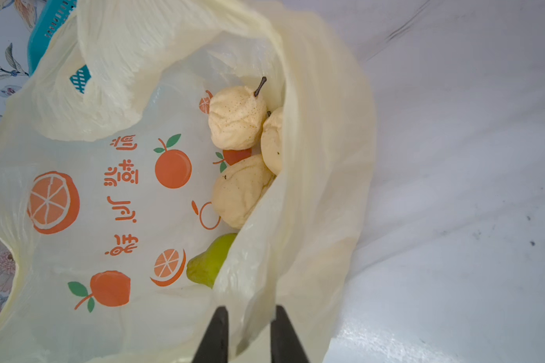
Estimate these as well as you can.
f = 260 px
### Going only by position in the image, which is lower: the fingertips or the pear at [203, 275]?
The fingertips.

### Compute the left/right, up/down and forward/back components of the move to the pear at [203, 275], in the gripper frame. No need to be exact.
Left 2 in, down 5 in, forward 6 in.

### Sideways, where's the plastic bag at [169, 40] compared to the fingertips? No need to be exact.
Left 2 in.

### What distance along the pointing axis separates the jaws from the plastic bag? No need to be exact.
4 in.

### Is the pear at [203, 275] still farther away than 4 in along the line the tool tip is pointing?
Yes.

